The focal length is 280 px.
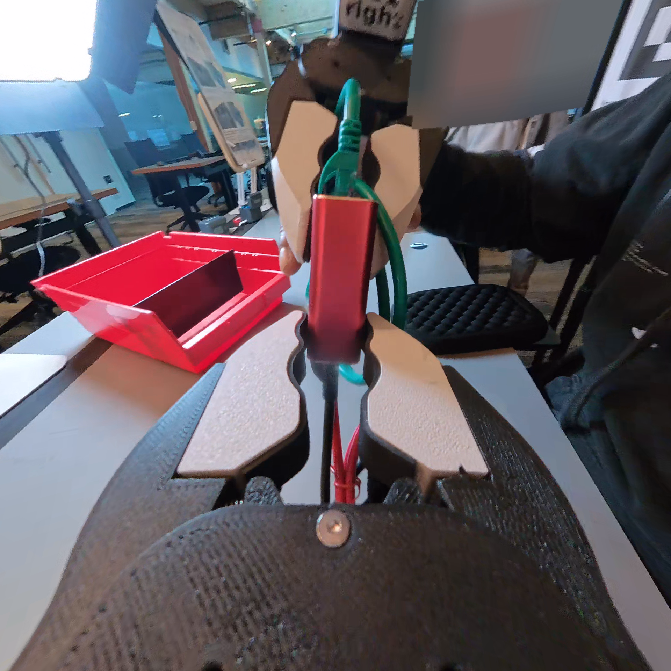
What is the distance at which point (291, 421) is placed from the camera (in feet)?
0.243

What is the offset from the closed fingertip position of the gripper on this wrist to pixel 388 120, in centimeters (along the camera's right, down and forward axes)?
(3.0, -11.4, 1.7)

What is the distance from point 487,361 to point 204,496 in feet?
1.081

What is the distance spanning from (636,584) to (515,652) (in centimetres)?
22.7

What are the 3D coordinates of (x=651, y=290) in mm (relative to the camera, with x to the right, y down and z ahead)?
(243, -35, 217)

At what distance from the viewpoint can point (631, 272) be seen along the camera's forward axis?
9.20 inches

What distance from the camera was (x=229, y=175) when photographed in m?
3.844

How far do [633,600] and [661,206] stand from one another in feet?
0.889

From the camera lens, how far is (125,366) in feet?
1.278

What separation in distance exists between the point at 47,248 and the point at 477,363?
2624 millimetres

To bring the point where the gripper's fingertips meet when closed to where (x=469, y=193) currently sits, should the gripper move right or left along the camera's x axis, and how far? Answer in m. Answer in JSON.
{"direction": "right", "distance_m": 0.141}

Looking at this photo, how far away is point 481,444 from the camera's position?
69 mm

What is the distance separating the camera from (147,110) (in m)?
4.660

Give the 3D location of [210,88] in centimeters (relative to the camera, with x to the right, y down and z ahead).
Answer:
(-41.3, -81.9, 93.3)

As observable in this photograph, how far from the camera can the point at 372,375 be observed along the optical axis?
99 millimetres

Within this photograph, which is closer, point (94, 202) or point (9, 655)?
point (9, 655)

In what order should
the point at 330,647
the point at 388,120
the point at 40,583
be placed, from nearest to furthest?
the point at 330,647, the point at 388,120, the point at 40,583

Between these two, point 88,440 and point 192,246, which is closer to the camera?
point 88,440

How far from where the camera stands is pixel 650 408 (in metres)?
0.199

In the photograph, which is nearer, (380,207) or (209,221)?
(380,207)

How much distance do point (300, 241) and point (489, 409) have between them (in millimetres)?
100

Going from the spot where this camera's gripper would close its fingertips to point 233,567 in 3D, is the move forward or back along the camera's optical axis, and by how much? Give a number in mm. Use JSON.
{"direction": "back", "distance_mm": 99}

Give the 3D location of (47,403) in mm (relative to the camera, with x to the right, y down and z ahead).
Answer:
(-355, 84, 346)

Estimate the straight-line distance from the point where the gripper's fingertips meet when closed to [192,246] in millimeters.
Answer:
479

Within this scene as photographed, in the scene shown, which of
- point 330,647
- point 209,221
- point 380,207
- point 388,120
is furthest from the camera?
point 209,221

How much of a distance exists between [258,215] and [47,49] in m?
0.560

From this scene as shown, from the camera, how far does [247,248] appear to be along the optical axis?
1.493 ft
